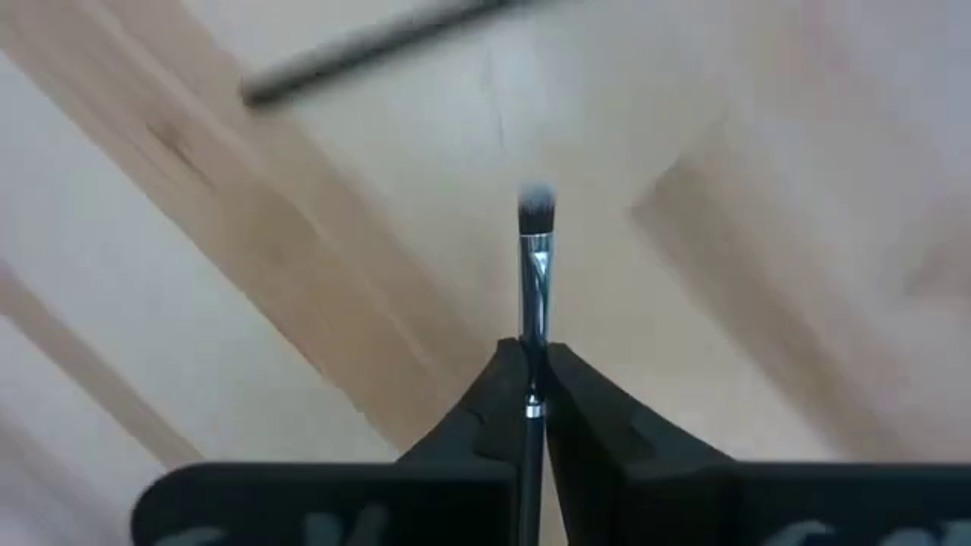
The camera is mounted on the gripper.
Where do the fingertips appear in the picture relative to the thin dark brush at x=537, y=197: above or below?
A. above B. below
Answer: B
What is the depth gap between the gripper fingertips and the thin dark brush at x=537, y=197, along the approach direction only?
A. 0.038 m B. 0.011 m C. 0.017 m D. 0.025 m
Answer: A
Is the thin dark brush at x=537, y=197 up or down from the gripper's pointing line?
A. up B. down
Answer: A
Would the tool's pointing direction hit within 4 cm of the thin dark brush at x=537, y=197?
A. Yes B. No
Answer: A
